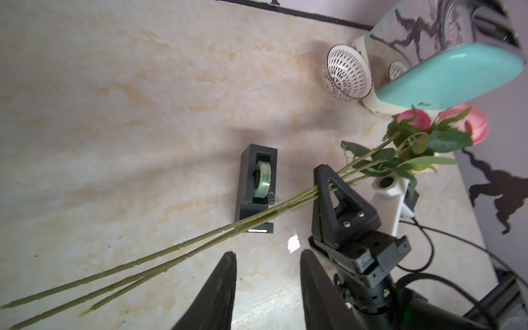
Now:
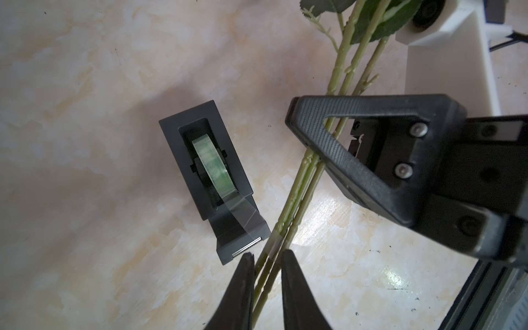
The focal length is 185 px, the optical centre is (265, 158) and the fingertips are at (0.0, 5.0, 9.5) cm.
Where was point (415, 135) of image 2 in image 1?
[358, 215]
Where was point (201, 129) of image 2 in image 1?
[266, 158]
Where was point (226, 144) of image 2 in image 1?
[273, 172]
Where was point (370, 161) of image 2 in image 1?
[337, 215]
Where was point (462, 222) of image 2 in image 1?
[358, 251]
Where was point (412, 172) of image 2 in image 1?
[349, 225]
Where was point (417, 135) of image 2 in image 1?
[358, 215]
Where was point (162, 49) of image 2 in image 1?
[257, 110]
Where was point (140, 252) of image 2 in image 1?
[187, 204]
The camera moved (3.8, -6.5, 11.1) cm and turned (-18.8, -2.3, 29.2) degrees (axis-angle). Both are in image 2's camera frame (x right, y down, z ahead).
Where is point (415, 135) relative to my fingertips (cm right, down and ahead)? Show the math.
In image 1: (358, 215)
Lens distortion: small, but non-square pixels can throw off triangulation
Estimated depth ≈ 9.4 cm
Right of the camera = (x - centre x) × depth / focal length = (415 - 265) × 9.4 / 185 = 7.6 cm
Down from the camera = (y - centre y) × depth / focal length = (135 - 158) × 9.4 / 185 = -1.2 cm
Offset = (right, down, depth) - fingertips = (7.6, -1.2, 9.4) - (0.0, 5.0, 9.5) = (7.6, -6.2, -0.1) cm
Between the fingers? no
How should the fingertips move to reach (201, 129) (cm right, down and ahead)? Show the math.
In image 1: (266, 158)
Lens distortion: small
With the camera's turn undone = (266, 158) rotated by (18.8, 2.3, -29.2) degrees = (257, 95)
Disparity in x = 257 - 201 = 56 px
Pixels from centre = 257 - 265 = -8 px
Depth = (focal length × move right - pixels from centre × move ahead) / disparity = (185 × 3.8 - (-8) × 11.1) / 56 = (703 - (-88.8)) / 56 = 791.8 / 56 = 14.1 cm
Right of the camera = (x - centre x) × depth / focal length = (201 - 265) × 14.1 / 185 = -4.9 cm
Down from the camera = (y - centre y) × depth / focal length = (129 - 158) × 14.1 / 185 = -2.2 cm
Offset = (right, down, depth) - fingertips = (-4.9, -2.2, 14.1) - (0.0, 5.0, 9.5) = (-4.9, -7.2, 4.6) cm
Between the fingers? no
